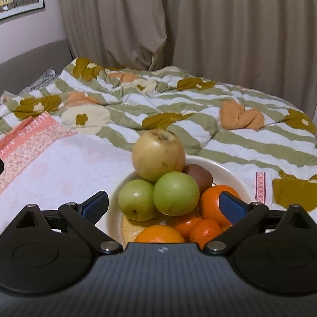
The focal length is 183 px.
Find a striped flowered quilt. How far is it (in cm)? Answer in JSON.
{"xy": [208, 117], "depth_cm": 69.4}
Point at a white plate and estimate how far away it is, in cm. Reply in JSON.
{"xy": [230, 173], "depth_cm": 25.2}
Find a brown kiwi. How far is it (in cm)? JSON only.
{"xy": [200, 174], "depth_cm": 24.3}
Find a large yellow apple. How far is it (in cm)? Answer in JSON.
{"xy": [158, 154], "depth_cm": 21.3}
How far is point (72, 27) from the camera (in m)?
1.26
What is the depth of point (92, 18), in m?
1.16
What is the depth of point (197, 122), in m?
0.68
